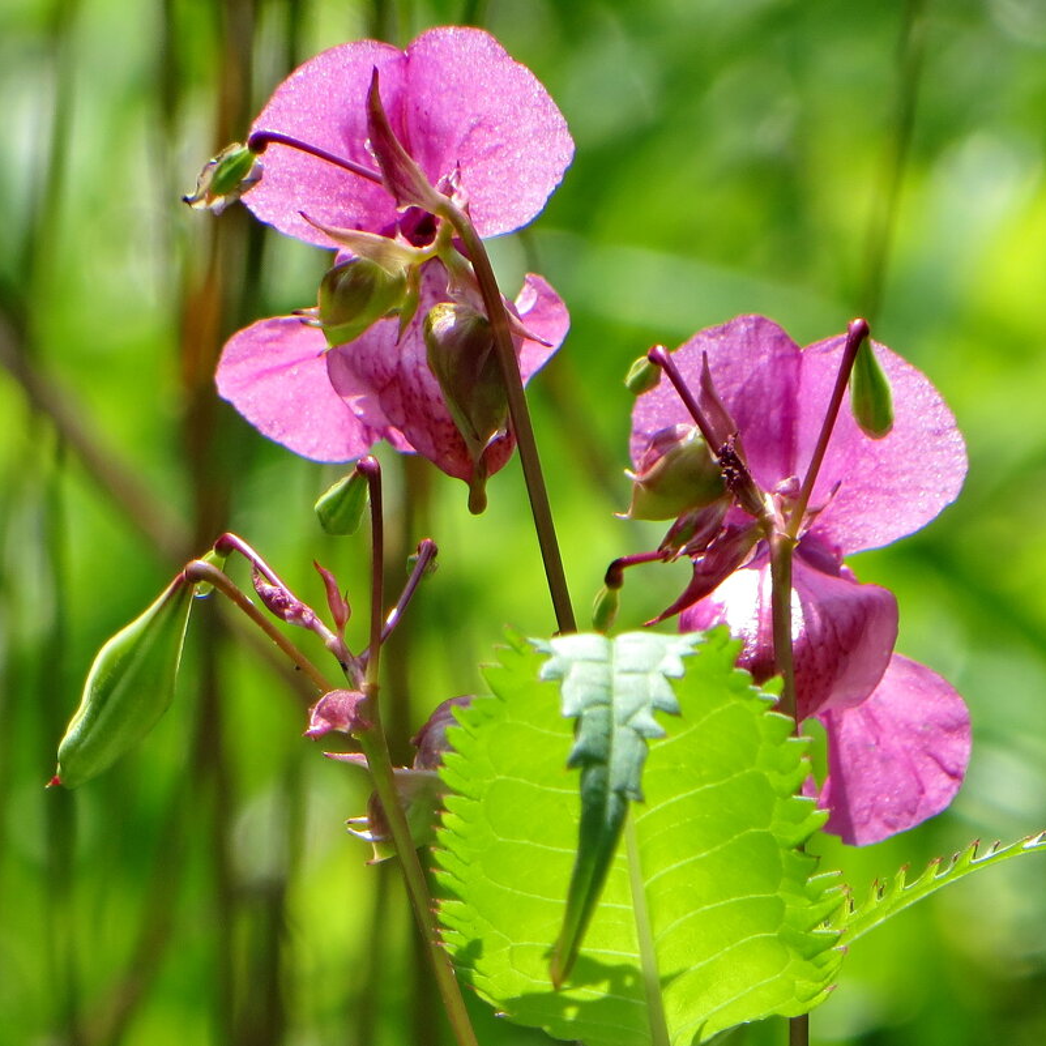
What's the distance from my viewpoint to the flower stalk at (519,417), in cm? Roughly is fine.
16
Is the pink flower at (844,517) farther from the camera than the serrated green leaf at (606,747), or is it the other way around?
pink flower
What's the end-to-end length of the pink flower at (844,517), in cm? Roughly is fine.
4
